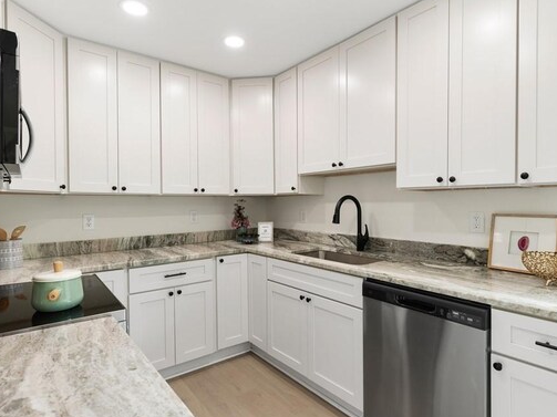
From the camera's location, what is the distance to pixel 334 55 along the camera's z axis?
2.38m

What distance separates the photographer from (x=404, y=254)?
2262 mm

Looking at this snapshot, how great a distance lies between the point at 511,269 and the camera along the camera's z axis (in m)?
1.67

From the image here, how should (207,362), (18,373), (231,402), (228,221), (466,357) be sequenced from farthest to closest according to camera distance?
(228,221) → (207,362) → (231,402) → (466,357) → (18,373)

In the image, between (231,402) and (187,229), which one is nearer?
(231,402)

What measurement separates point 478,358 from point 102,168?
251 centimetres

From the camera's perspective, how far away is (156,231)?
9.73ft

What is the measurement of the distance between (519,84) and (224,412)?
7.94ft

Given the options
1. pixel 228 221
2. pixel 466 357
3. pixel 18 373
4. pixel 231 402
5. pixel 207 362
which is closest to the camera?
pixel 18 373

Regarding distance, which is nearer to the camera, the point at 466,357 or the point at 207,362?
the point at 466,357

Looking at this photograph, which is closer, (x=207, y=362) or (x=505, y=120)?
(x=505, y=120)

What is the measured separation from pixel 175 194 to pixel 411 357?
6.83 ft

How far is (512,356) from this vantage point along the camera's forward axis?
124 centimetres

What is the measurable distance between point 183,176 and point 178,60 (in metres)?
0.93

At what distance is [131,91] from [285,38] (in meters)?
1.22

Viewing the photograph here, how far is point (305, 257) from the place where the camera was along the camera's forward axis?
7.43 feet

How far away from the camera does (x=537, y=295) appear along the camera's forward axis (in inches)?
49.5

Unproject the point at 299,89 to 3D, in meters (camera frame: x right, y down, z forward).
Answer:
(0.18, -1.00, 2.71)

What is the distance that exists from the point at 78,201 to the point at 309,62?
212cm

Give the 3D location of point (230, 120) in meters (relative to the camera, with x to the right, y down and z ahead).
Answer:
(-0.44, -0.83, 3.07)

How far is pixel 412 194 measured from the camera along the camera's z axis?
7.37 feet

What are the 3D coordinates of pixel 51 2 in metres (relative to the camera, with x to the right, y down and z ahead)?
(-1.27, -1.16, 1.86)

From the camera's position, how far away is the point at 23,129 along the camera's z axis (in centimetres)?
193
